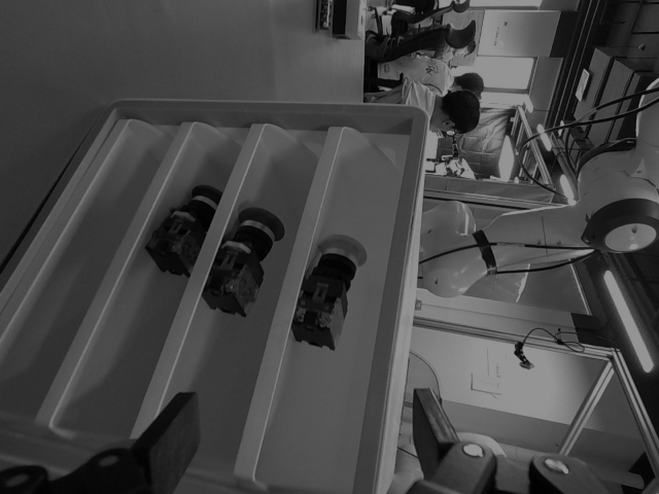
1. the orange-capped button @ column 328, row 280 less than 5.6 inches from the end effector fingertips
Yes
